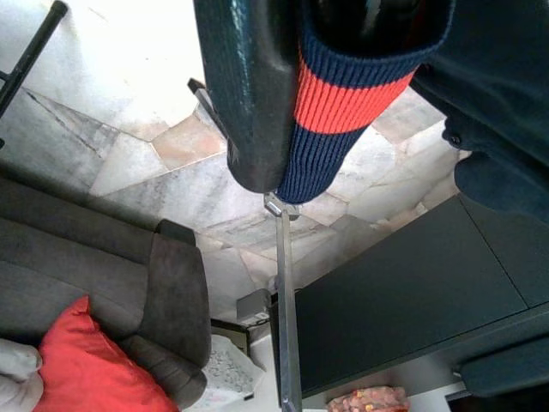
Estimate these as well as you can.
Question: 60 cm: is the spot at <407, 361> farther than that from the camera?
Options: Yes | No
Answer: Yes

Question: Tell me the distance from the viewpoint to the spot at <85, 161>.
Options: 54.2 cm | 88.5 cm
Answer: 88.5 cm

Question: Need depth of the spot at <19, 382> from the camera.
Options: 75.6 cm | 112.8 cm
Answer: 75.6 cm

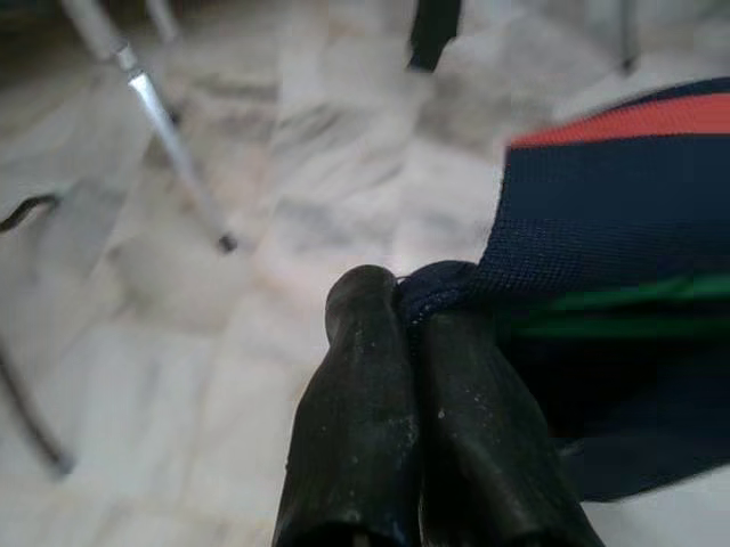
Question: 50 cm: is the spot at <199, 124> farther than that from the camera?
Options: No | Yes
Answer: Yes

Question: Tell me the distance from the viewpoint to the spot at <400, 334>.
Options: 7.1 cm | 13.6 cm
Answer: 7.1 cm

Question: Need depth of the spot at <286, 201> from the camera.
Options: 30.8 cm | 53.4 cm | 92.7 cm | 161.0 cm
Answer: 92.7 cm

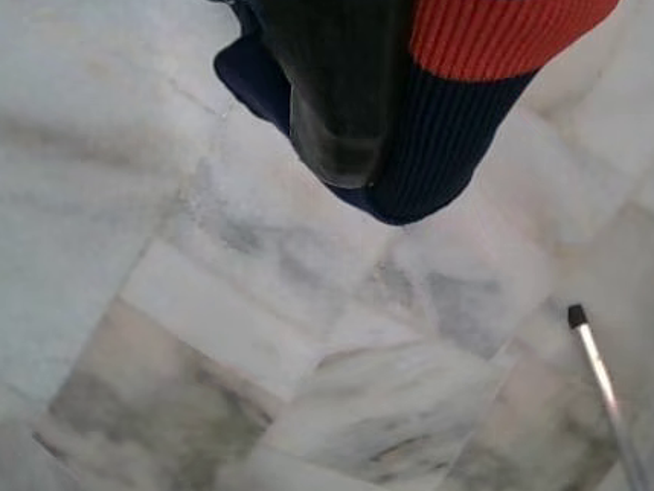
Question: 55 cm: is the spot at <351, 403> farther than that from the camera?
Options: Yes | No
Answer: Yes

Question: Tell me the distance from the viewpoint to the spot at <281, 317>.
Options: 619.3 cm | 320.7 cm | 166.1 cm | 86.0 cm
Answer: 86.0 cm

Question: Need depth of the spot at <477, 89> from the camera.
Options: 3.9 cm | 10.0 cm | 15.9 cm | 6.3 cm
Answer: 6.3 cm

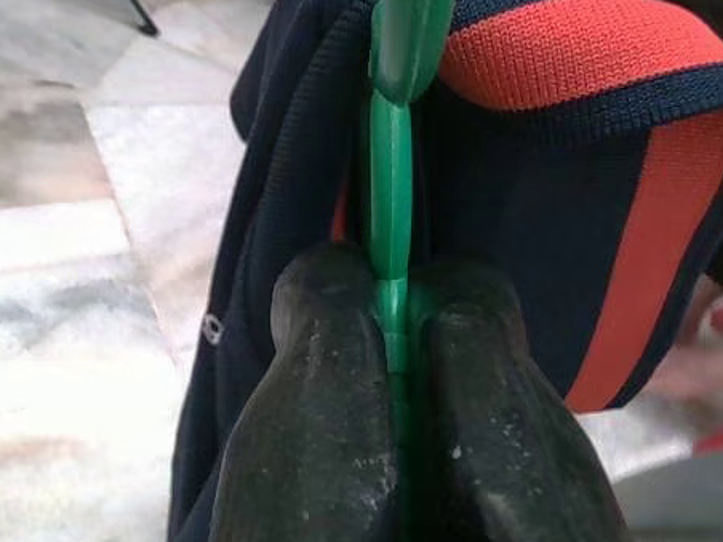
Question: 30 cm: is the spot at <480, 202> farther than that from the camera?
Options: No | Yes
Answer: No

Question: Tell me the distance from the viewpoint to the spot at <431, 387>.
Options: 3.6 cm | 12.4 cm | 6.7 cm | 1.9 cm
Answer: 6.7 cm

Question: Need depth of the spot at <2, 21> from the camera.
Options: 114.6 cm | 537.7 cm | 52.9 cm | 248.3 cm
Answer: 114.6 cm

